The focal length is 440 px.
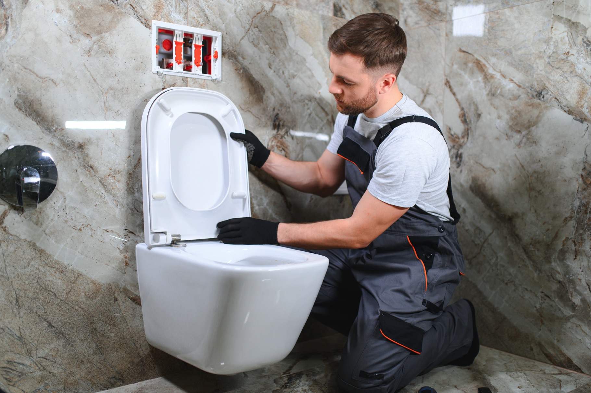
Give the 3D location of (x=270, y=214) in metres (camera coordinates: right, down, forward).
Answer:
(-0.09, 0.06, 1.54)

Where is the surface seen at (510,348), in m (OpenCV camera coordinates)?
(0.79, 0.56, 1.61)

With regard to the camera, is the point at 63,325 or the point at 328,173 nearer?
the point at 63,325

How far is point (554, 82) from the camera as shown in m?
1.45

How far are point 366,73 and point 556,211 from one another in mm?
810

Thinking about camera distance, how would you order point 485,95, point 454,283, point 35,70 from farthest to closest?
point 485,95
point 454,283
point 35,70

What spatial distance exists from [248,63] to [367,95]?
1.42 feet

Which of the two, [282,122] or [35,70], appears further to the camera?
[282,122]

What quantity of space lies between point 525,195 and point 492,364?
1.96ft

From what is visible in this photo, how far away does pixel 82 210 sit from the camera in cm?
118

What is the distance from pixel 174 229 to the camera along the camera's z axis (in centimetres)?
118

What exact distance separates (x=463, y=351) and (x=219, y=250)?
34.8 inches

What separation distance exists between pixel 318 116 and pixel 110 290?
932 mm

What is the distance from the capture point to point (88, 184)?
3.89 feet

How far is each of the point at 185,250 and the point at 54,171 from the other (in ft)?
1.30

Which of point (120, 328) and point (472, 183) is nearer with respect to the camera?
point (120, 328)

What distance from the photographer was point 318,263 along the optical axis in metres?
1.02

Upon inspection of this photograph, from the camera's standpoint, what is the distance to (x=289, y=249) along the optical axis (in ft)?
3.79

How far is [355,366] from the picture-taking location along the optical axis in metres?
1.23

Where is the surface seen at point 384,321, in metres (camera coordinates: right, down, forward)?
(0.25, 0.35, 1.22)

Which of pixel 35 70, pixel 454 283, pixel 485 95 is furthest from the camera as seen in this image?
pixel 485 95

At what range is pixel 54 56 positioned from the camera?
3.67ft

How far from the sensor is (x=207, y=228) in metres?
1.25
